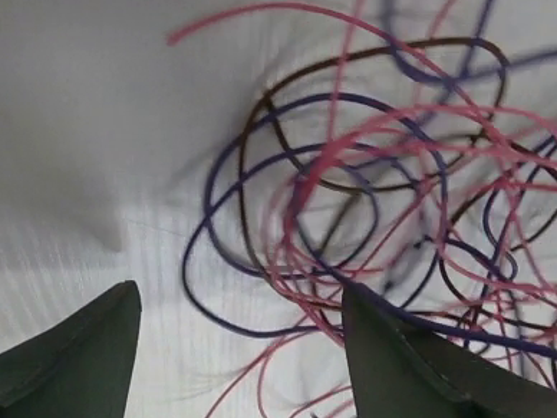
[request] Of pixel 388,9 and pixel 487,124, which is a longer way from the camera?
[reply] pixel 487,124
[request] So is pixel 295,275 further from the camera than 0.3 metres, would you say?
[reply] No.
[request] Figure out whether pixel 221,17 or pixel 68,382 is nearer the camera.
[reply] pixel 68,382
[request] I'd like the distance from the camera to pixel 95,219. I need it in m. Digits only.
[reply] 0.147
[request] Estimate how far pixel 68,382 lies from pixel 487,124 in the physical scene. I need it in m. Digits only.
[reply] 0.140
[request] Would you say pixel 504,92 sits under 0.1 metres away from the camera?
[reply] No.
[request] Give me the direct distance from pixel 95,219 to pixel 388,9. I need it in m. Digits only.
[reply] 0.092
